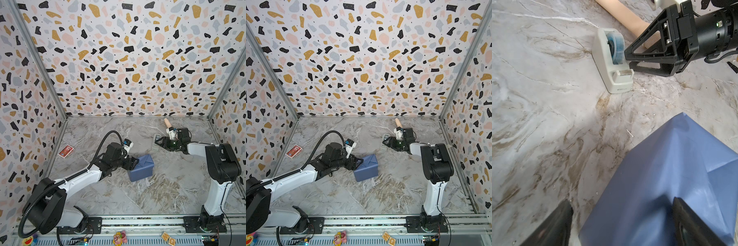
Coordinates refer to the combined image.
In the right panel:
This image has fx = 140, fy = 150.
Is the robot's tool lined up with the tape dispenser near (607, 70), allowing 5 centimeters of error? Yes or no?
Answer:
No.
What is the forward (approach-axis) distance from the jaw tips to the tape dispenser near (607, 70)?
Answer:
22.0 centimeters.
